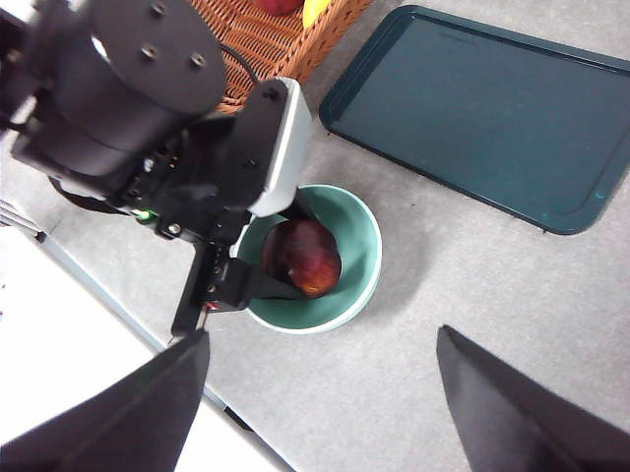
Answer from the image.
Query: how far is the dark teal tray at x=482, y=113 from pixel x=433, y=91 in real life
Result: about 5.2 centimeters
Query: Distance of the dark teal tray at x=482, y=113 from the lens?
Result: about 39.3 centimeters
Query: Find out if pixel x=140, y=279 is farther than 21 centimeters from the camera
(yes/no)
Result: yes
